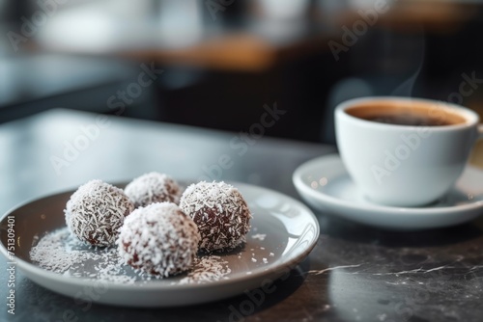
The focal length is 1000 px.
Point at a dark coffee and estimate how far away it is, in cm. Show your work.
Location: (407, 114)
Edges: (346, 109), (465, 119)
Apparent span = √((465 - 346)² + (119 - 109)²) = 119 px
Physical span ≈ 7.7 cm
Depth = focal length · physical span / apparent span = 1000 · 7.7 / 119 = 64.7 cm
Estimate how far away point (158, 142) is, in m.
0.78
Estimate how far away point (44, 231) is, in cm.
53.5
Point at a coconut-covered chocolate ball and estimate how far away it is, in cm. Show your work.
Location: (158, 239)
Edges: (119, 237), (198, 242)
Apparent span = √((198 - 119)² + (242 - 237)²) = 79 px
Physical span ≈ 3.8 cm
Depth = focal length · physical span / apparent span = 1000 · 3.8 / 79 = 48.1 cm
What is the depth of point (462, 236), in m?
0.57
